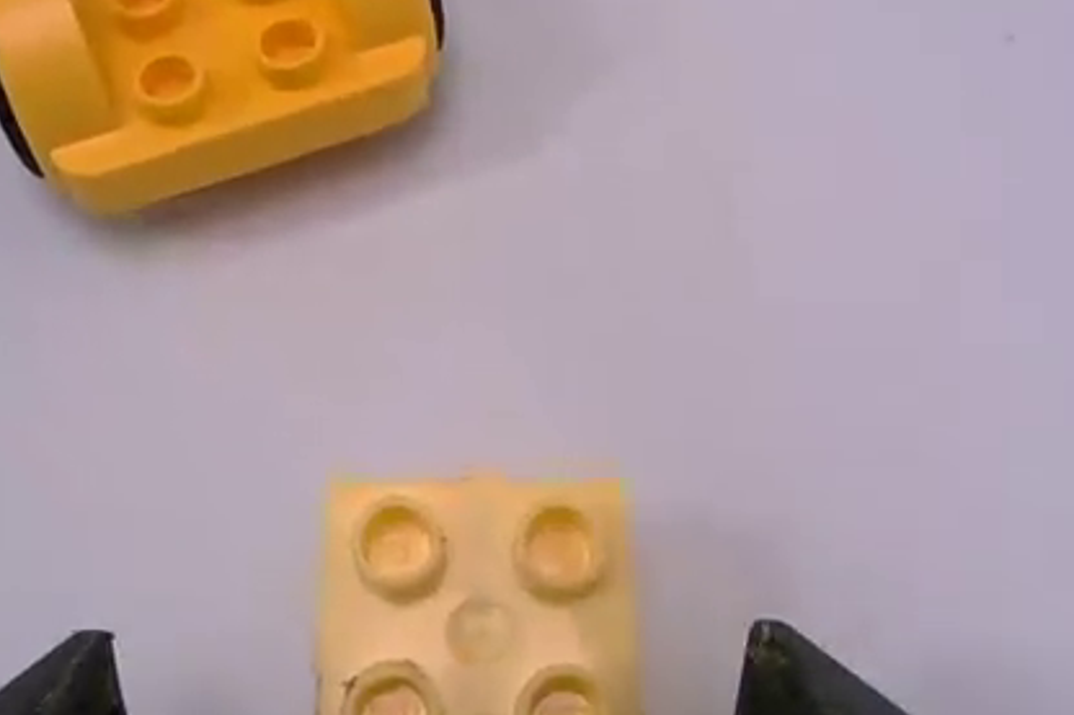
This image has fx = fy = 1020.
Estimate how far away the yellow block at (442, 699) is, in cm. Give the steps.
True size ≈ 3.0 cm
Endpoints: (318, 699), (641, 699)
Size in pixels = 641 - 318 = 323 px
Depth = focal length × true size / size in pixels = 1020 × 3.0 / 323 = 9.5 cm
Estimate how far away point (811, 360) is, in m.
0.131
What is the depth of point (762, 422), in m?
0.128
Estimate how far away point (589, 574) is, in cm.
9.6
